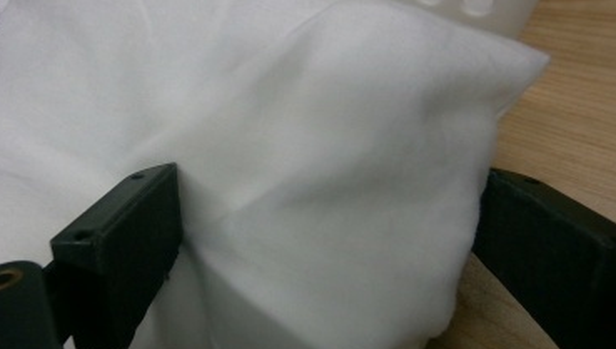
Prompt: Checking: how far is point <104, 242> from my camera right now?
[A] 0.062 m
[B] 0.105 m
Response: [A] 0.062 m

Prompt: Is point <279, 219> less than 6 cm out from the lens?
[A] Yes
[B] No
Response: [B] No

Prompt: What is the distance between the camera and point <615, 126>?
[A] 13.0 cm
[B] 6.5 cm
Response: [A] 13.0 cm

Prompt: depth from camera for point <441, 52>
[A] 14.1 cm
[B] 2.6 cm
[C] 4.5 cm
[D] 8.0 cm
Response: [D] 8.0 cm

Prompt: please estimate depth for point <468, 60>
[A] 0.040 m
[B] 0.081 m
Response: [B] 0.081 m

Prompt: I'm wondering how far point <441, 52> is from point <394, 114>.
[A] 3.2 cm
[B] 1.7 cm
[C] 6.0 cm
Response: [B] 1.7 cm

